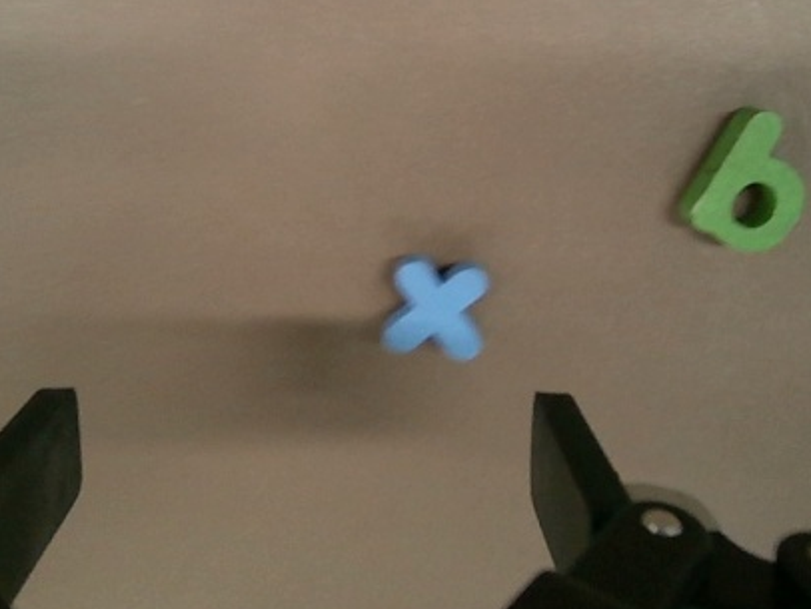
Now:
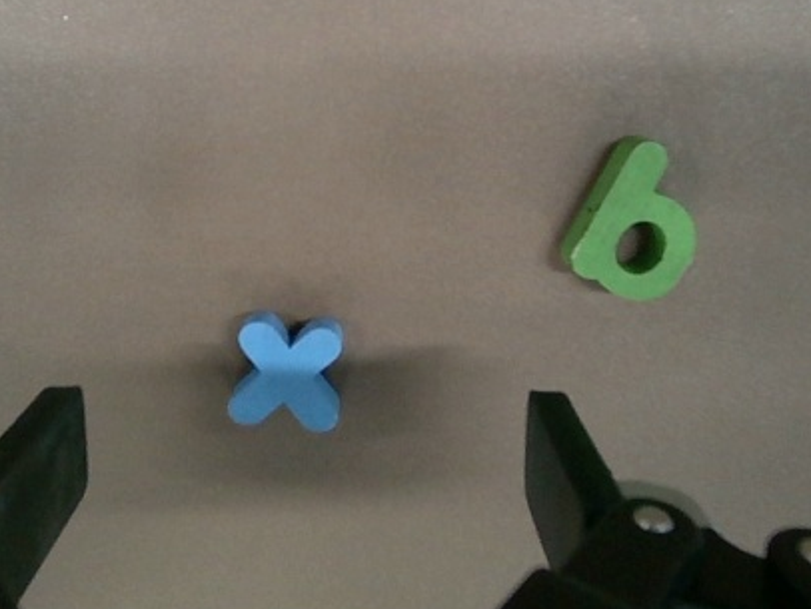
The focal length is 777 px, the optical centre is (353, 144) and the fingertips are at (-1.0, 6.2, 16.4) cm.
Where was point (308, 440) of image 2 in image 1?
[451, 368]
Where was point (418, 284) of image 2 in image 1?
[552, 233]
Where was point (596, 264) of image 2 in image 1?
[713, 219]
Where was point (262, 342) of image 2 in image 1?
[416, 281]
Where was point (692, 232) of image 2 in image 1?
[800, 193]
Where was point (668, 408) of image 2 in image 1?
[769, 351]
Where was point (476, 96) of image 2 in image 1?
[608, 69]
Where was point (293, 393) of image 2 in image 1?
[441, 326]
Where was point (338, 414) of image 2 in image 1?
[480, 344]
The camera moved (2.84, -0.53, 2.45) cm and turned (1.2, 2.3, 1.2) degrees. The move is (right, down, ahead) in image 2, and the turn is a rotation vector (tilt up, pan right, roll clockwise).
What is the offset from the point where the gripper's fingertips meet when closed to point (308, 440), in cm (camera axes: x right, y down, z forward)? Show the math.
Same point in image 1: (451, 368)
Lens distortion: small
Without the rotation = (451, 368) rotated by (-1.2, -2.3, -1.2) degrees = (425, 383)
Shift in x = 425 - 308 = 117 px
Pixels from centre = 425 - 353 = 72 px
Depth = (focal length · move right - pixels from centre · move ahead) / shift = (777 · 2.84 - 72 · 2.45) / 117 = (2206.68 - 176.4) / 117 = 2030.28 / 117 = 17.4 cm
Right of the camera = (x - centre x) · depth / focal length = (308 - 353) · 17.4 / 777 = -1.0 cm
Down from the camera = (y - centre y) · depth / focal length = (440 - 144) · 17.4 / 777 = 6.6 cm
Offset = (right, down, depth) - fingertips = (-1.0, 6.6, 17.4) - (-1.0, 6.2, 16.4) = (0.0, 0.4, 1.0) cm
If I closed now, would that point be between the fingertips? maybe
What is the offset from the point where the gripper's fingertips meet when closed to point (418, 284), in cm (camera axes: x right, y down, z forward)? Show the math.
Same point in image 1: (552, 233)
Lens distortion: small
Without the rotation = (552, 233) rotated by (-1.2, -2.3, -1.2) degrees = (522, 245)
Shift in x = 522 - 418 = 104 px
Pixels from centre = 522 - 353 = 169 px
Depth = (focal length · move right - pixels from centre · move ahead) / shift = (777 · 2.84 - 169 · 2.45) / 104 = (2206.68 - 414.05) / 104 = 1792.63 / 104 = 17.2 cm
Right of the camera = (x - centre x) · depth / focal length = (418 - 353) · 17.2 / 777 = 1.4 cm
Down from the camera = (y - centre y) · depth / focal length = (284 - 144) · 17.2 / 777 = 3.1 cm
Offset = (right, down, depth) - fingertips = (1.4, 3.1, 17.2) - (-1.0, 6.2, 16.4) = (2.4, -3.1, 0.8) cm
If I closed now, would that point be between the fingertips? no
